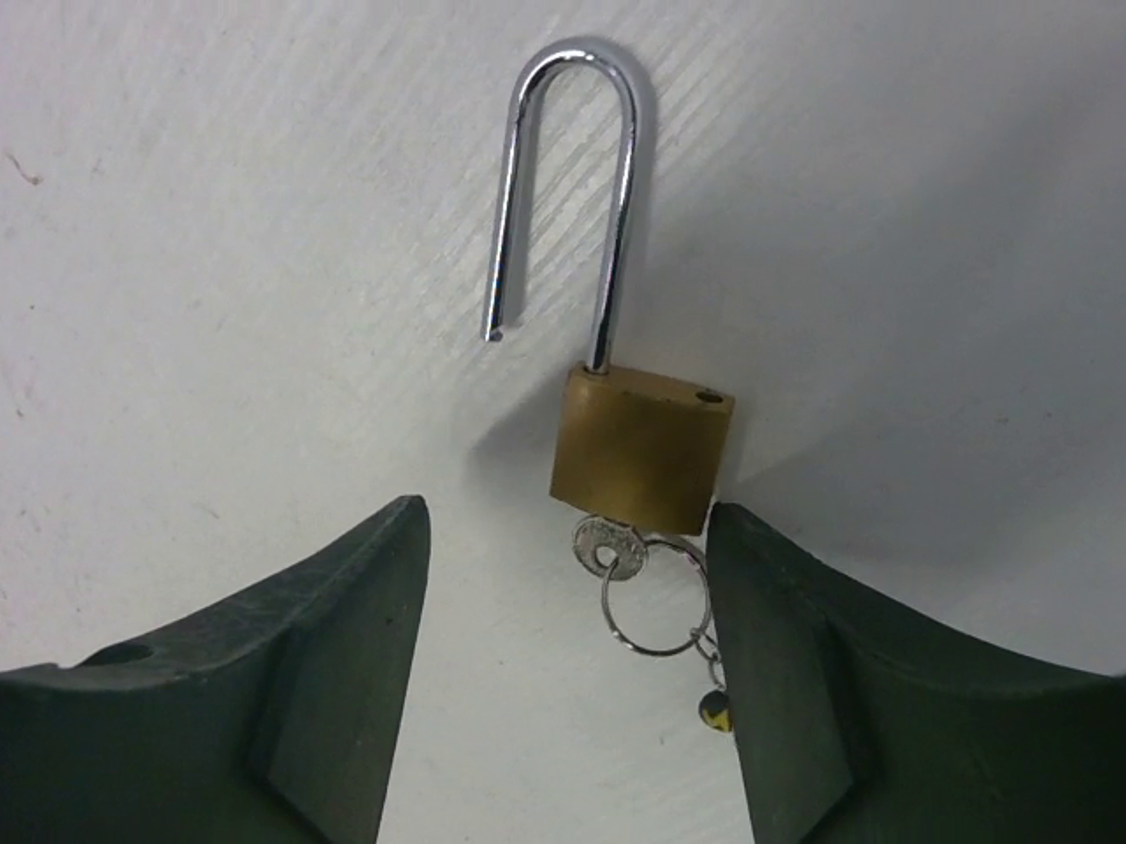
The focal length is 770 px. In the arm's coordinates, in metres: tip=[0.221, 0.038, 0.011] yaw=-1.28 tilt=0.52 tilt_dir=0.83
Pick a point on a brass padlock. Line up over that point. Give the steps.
Brass padlock: pixel (641, 438)
Going straight down, the gripper lands at: (567, 513)
Gap right in the picture: about 0.014 m
Gap up in the picture: about 0.019 m
Picture right, in the arm's axes = (cos(yaw), sin(yaw)) = (cos(-1.28), sin(-1.28)) = (0.287, -0.958)
Picture up, in the arm's axes = (-sin(yaw), cos(yaw)) = (0.958, 0.287)
Move = gap right * picture right + gap up * picture up = 0.014 * (0.287, -0.958) + 0.019 * (0.958, 0.287) = (0.022, -0.008) m
Target = tip + move = (0.221, 0.038) + (0.022, -0.008) = (0.243, 0.030) m
Length of the move = sqrt(0.022^2 + (-0.008)^2) = 0.023 m
Lined up to begin with (within 0.02 m)? 0.023 >= 0.02, so no
